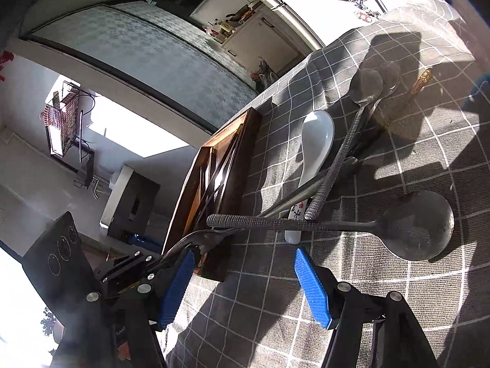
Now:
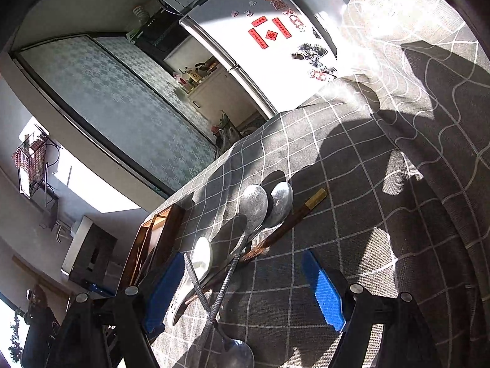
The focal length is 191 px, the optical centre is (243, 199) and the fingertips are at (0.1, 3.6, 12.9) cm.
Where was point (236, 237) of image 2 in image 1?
[350, 112]
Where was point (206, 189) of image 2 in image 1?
[290, 89]
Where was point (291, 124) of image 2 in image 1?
[370, 34]
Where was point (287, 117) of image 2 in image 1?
[363, 30]
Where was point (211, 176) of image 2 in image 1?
[291, 79]
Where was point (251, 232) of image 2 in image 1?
[370, 102]
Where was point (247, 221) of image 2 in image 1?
[361, 95]
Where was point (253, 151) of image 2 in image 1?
[337, 54]
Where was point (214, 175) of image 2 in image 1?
[296, 78]
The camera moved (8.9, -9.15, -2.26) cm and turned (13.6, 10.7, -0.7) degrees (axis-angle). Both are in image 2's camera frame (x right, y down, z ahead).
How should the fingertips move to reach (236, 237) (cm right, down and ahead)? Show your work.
Match in image 1: (350, 112)
Lens distortion: too large to triangulate
Depth ≈ 22.0 cm
Right of the camera = (x - centre x) × depth / focal length = (236 - 243) × 22.0 / 191 = -0.8 cm
Down from the camera = (y - centre y) × depth / focal length = (237 - 199) × 22.0 / 191 = 4.4 cm
Offset = (right, down, depth) - fingertips = (-0.8, 4.4, 22.0) - (0.1, 3.6, 12.9) = (-0.9, 0.8, 9.1) cm
Would closing now pinch that exact spot? no
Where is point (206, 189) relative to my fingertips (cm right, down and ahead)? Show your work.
Match in image 1: (290, 89)
Lens distortion: too large to triangulate
Depth ≈ 33.5 cm
Right of the camera = (x - centre x) × depth / focal length = (206 - 243) × 33.5 / 191 = -6.5 cm
Down from the camera = (y - centre y) × depth / focal length = (189 - 199) × 33.5 / 191 = -1.8 cm
Offset = (right, down, depth) - fingertips = (-6.5, -1.8, 33.5) - (0.1, 3.6, 12.9) = (-6.6, -5.4, 20.6) cm
Would closing now pinch that exact spot? no
